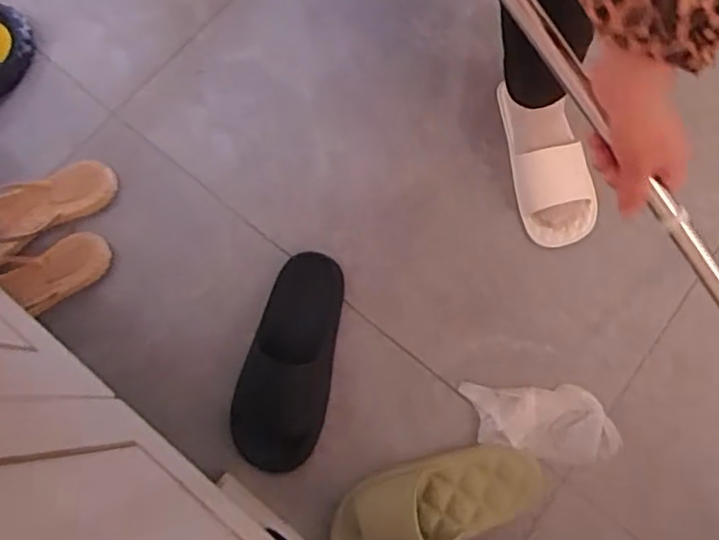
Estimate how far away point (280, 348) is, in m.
0.737
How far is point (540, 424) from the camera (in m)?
0.753
